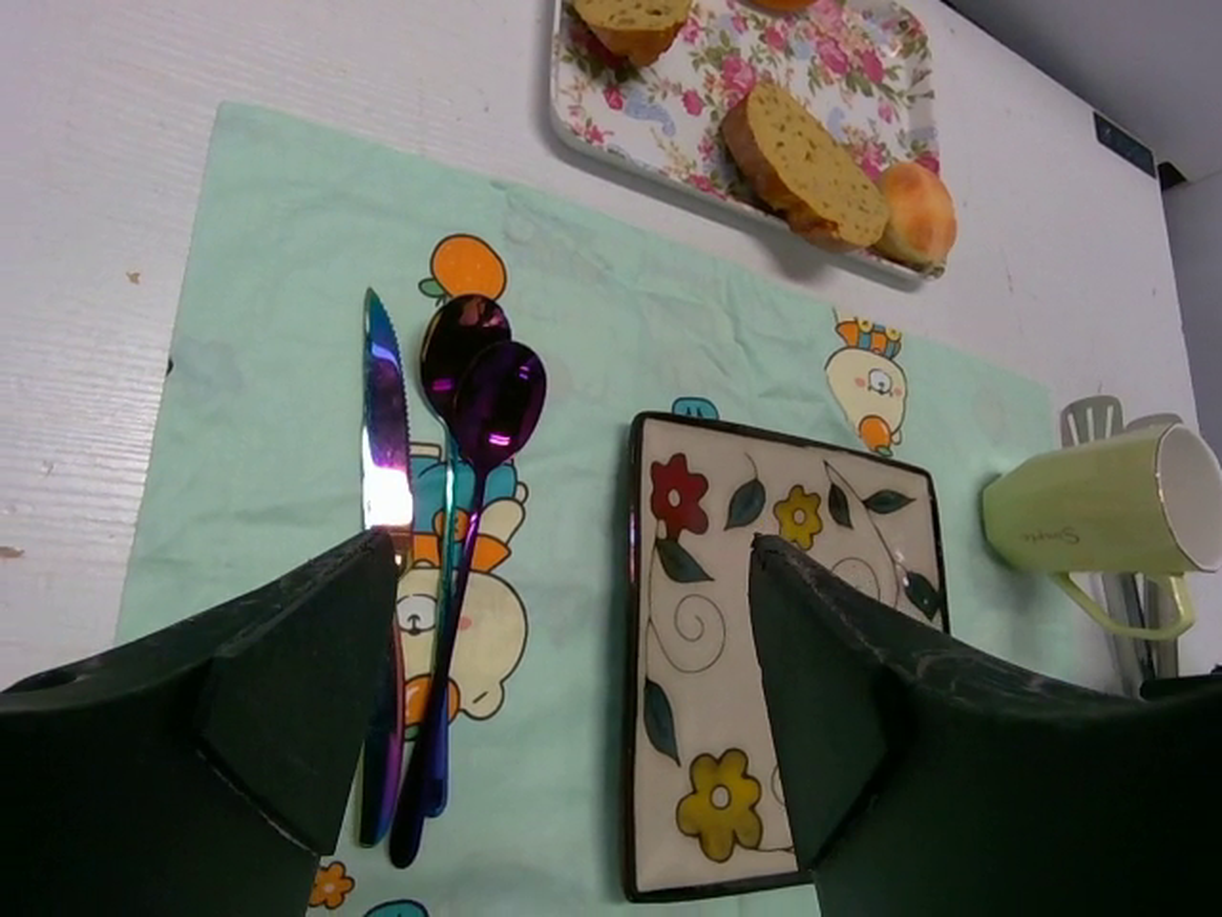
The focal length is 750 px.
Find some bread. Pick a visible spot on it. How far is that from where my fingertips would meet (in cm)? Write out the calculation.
Where the fingertips would meet: pixel (569, 550), depth ≈ 14.9 cm
Bread: pixel (787, 153), depth ≈ 41.1 cm
Forward = object depth − fingertip depth = 41.1 − 14.9 = 26.2 cm
Right of the fingertips ≈ 11.0 cm
Down from the fingertips ≈ -18.8 cm
Total distance = √(forward² + right² + down²) = √(26.2² + 11.0² + (-18.8)²) = 34.1 cm
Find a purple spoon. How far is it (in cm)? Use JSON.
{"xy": [503, 390], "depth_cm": 30.9}
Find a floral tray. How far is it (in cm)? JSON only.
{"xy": [854, 58], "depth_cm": 51.4}
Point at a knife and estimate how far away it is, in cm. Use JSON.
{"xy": [384, 430], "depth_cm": 30.6}
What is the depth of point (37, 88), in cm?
26.8
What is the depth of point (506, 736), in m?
0.31
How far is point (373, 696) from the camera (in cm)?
13.2
